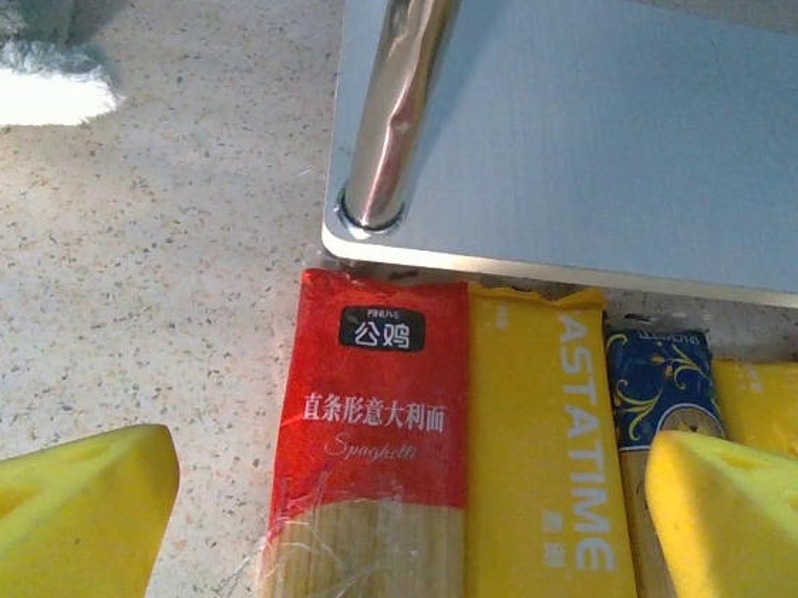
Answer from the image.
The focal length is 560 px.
- fingertips to the shiny metal leg at (403,71), forward component along the approach axis only, in m? A rough figure will do. Tell me briefly.
- Close to 0.11 m.
